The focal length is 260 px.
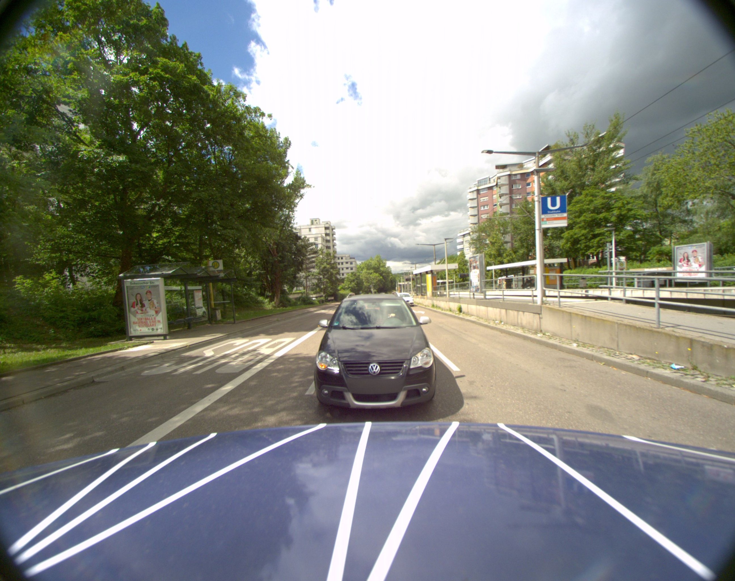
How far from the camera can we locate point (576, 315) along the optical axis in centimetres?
656

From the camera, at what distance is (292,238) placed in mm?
30409

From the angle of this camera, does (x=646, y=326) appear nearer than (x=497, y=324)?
Yes

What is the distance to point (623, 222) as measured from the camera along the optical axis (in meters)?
34.8

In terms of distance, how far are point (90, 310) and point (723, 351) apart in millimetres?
20647

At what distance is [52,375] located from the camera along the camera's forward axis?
5657mm

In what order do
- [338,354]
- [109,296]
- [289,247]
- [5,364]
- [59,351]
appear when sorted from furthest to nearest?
[289,247]
[109,296]
[59,351]
[5,364]
[338,354]

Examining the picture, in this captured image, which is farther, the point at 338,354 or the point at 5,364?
the point at 5,364

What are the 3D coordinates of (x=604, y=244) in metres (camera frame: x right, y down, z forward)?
(32.12, -6.59, 35.11)

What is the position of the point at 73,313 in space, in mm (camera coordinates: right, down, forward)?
(-12877, 891, 11262)

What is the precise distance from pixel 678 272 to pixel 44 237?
24.6 metres

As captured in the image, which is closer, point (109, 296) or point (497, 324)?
point (497, 324)

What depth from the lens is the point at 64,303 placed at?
10.7m

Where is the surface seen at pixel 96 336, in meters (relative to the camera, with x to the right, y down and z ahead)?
(-11.21, 1.76, 10.62)

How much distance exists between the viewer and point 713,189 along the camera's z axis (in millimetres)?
21377

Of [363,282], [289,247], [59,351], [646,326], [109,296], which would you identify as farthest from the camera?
[363,282]

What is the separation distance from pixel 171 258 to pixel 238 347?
9841 millimetres

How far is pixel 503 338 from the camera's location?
27.4 feet

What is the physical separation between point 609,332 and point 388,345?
5006mm

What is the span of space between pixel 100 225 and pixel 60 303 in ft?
12.5

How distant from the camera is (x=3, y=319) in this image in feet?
30.7

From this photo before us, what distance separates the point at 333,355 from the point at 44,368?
25.1ft

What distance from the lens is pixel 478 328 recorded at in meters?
10.6
